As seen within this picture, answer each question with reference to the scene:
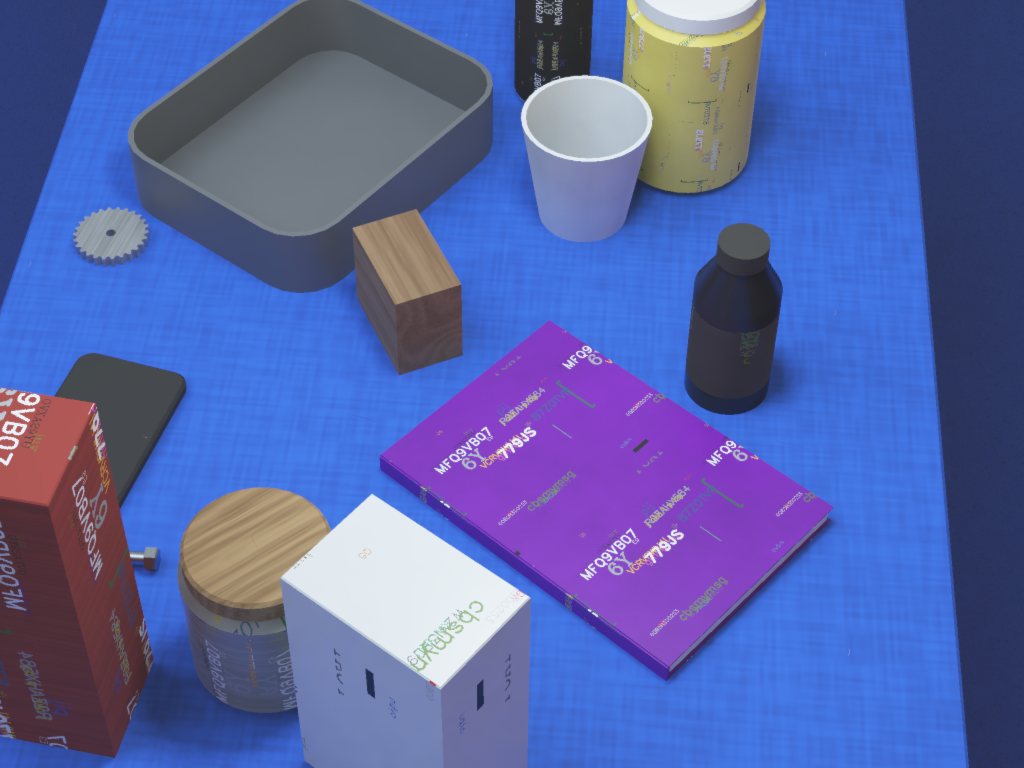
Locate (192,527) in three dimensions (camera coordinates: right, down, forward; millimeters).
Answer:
(-164, 74, 1034)

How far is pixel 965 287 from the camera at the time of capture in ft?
7.547

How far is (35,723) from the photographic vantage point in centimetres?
104.4

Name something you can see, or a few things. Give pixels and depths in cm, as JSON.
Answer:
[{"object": "bin", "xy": [311, 139], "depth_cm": 137.8}, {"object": "bottle", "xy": [733, 323], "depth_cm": 115.7}]

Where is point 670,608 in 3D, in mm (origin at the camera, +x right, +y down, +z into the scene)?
(87, 123, 1105)

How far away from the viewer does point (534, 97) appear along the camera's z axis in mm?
1288

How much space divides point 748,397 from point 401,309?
0.705 ft

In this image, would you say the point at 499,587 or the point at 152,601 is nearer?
the point at 499,587

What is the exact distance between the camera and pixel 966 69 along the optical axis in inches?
100.84

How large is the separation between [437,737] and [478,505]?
0.245m

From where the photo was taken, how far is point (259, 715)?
3.519ft

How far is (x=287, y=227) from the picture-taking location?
1.320 meters

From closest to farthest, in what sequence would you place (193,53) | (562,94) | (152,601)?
(152,601)
(562,94)
(193,53)

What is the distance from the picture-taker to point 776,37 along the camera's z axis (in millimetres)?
1460

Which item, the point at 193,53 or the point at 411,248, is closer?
the point at 411,248

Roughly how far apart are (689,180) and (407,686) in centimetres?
52.5

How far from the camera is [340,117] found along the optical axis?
1.393m

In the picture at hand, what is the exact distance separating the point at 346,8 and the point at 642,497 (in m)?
0.458
